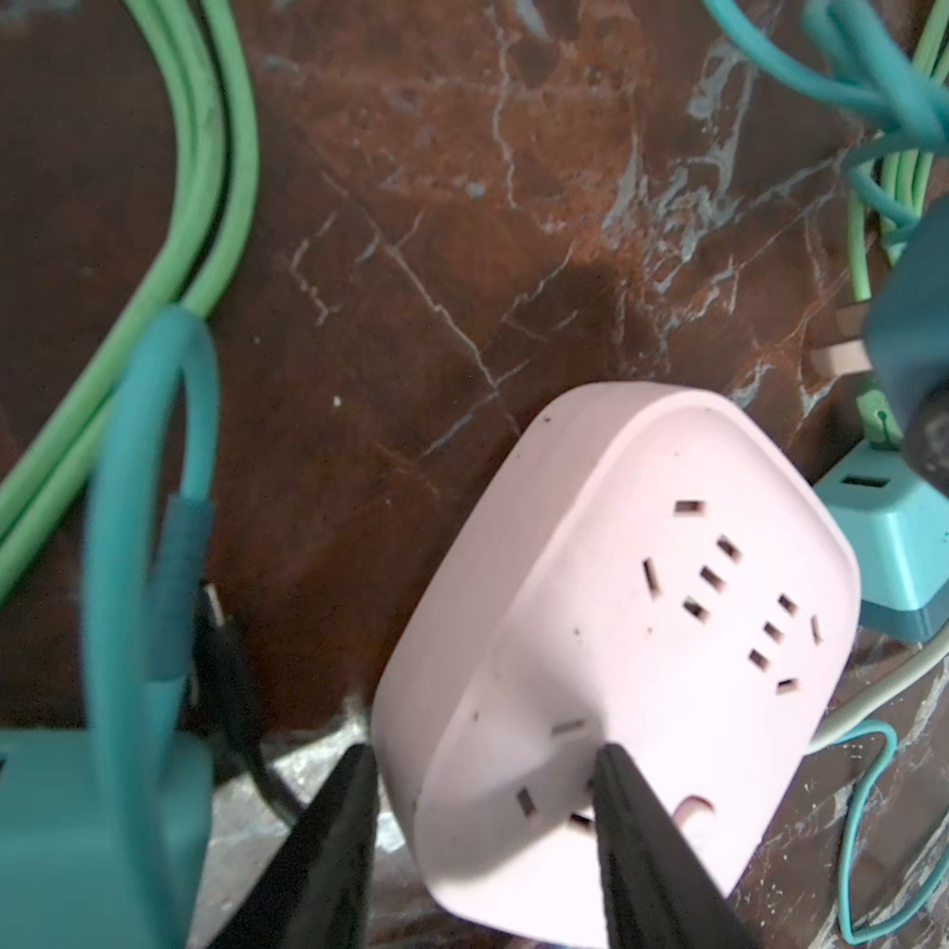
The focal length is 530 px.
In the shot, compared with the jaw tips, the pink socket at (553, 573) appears higher.
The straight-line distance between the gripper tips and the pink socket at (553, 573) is 1.5 inches.
